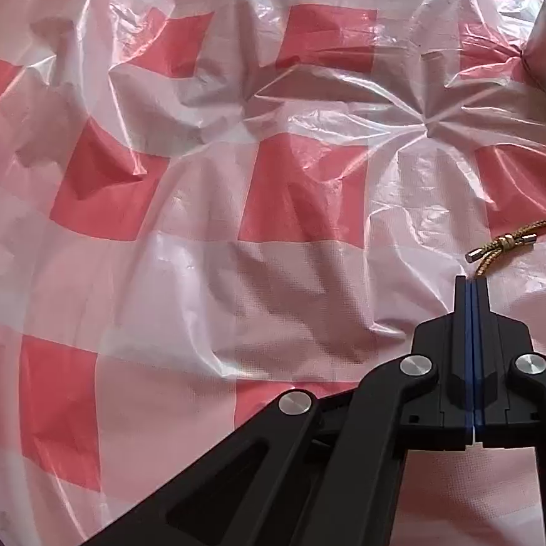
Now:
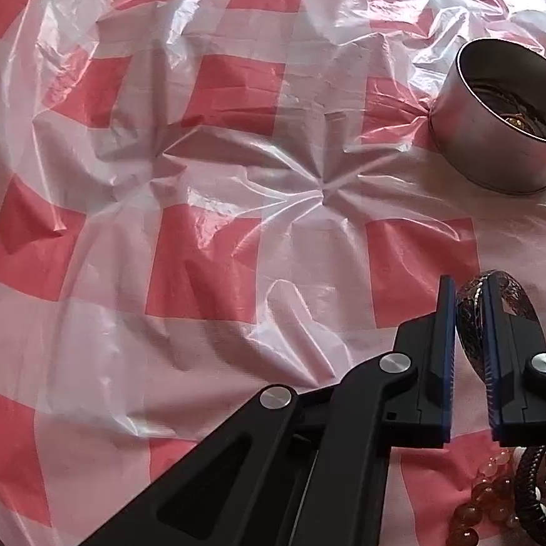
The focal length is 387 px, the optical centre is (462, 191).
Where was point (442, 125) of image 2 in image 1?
[537, 62]
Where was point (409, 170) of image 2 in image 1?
[511, 102]
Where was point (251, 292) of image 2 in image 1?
[359, 213]
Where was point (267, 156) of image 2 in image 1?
[368, 92]
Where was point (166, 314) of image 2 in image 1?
[263, 238]
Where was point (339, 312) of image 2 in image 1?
[453, 233]
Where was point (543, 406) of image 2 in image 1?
on the gripper
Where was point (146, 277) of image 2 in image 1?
[242, 206]
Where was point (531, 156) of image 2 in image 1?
out of view
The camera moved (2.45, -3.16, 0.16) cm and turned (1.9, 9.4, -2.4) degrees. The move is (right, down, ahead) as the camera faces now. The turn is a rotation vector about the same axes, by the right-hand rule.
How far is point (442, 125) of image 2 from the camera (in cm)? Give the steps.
Match in image 1: (537, 62)
Lens distortion: too large to triangulate
Depth: about 23.3 cm
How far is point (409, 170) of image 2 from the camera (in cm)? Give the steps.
Match in image 1: (511, 102)
Lens distortion: small
Without the rotation = (511, 102) rotated by (-1.9, -9.4, 2.4) degrees = (450, 117)
Shift in y = 117 - 170 = -53 px
Pixels from centre = 117 - 191 = -74 px
Depth = (focal length * move down - pixels from centre * move ahead) / shift = (387 * (-3.16) - (-74) * 0.16) / (-53) = (-1222.92 - (-11.84)) / (-53) = -1211.08 / (-53) = 22.9 cm
